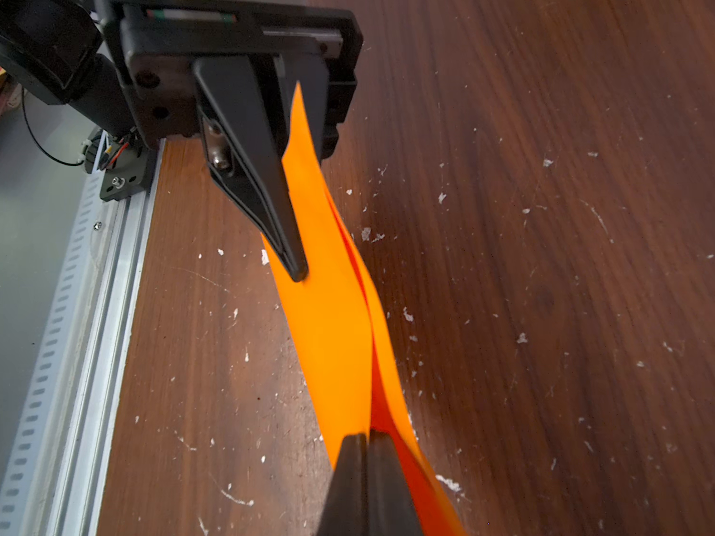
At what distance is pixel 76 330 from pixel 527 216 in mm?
415

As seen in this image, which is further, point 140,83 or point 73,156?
point 73,156

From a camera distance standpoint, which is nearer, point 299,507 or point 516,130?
point 299,507

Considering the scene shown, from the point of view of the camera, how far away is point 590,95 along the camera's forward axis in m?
0.21

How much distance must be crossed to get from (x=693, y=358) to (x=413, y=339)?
12.8 cm

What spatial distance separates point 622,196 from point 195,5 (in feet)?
0.74

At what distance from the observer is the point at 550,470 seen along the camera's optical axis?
0.15 meters

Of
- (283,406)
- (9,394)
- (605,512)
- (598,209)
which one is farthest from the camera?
(9,394)

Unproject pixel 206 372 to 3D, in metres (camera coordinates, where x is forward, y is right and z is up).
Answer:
(0.241, -0.115, -0.074)

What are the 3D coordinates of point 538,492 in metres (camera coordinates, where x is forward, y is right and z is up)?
(0.152, 0.085, -0.099)

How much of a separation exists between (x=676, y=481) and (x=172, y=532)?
0.28 meters

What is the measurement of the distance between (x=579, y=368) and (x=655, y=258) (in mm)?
66

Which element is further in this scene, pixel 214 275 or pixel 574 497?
pixel 214 275

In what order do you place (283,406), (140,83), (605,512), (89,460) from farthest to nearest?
(89,460)
(283,406)
(605,512)
(140,83)

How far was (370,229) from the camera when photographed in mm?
231

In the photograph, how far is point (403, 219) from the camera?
0.734 ft

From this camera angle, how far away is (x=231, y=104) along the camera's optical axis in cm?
11.8

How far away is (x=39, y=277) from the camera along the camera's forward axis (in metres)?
0.37

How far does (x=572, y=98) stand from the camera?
0.689 feet

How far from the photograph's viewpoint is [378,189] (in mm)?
239

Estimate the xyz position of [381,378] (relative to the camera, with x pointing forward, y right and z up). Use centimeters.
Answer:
(8.7, 0.7, -2.8)

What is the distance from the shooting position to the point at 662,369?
0.15 metres

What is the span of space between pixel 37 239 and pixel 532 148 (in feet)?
1.83
